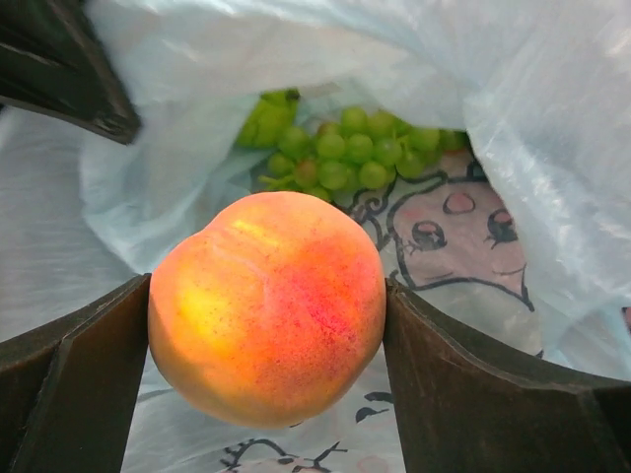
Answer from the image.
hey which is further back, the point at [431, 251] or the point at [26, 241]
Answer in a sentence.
From the camera's viewpoint, the farther of the point at [431, 251] and the point at [26, 241] is the point at [431, 251].
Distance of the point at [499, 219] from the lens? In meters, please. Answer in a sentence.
The range from the camera to the point at [499, 219] is 0.290 metres.
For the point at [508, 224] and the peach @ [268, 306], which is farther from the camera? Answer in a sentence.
Between the point at [508, 224] and the peach @ [268, 306], the more distant from the lens is the point at [508, 224].
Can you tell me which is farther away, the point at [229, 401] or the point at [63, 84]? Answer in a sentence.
As for the point at [229, 401] and the point at [63, 84], the farther away is the point at [63, 84].
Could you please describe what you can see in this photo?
A round orange, yellow and red fruit that looks like a peach is held between two dark gripper fingers. Behind it is an open, pale translucent plastic bag with a bunch of green grapes inside. Parts of a cartoon face drawn in dark lines can also be seen on the bag.
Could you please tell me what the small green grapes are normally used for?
Grapes are normally eaten as a fruit or snack.
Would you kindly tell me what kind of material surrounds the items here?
They are surrounded by thin, pale, translucent plastic that looks like a bag.
